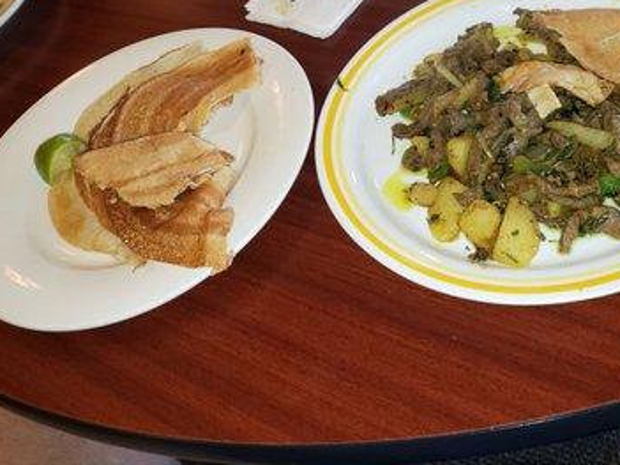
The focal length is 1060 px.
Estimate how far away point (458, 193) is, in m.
0.63
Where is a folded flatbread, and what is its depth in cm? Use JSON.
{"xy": [156, 161], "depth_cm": 67.7}
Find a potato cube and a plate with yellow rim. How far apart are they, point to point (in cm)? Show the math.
Potato cube: at (516, 236), depth: about 59.6 cm
Plate with yellow rim: at (596, 255), depth: about 58.8 cm
Difference in the image plane: about 4.4 cm
Depth difference = 59.6 - 58.8 = 0.8 cm
Distance = sqrt(difference in the image plane^2 + depth difference^2) = sqrt(4.4^2 + 0.8^2) = 4.5 cm
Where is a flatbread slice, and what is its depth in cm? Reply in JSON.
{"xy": [181, 96], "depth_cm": 72.5}
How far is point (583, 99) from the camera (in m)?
0.64
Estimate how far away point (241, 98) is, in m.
0.74
